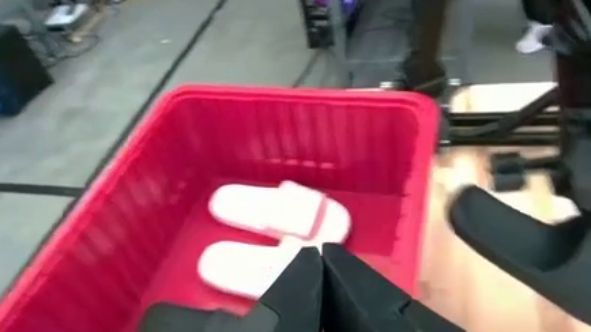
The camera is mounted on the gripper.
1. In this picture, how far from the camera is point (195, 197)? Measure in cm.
82.0
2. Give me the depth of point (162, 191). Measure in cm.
72.5
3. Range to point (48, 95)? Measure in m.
3.141
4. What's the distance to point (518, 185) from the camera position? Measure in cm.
44.6
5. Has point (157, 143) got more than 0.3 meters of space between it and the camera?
yes
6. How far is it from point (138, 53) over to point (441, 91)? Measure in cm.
302.6
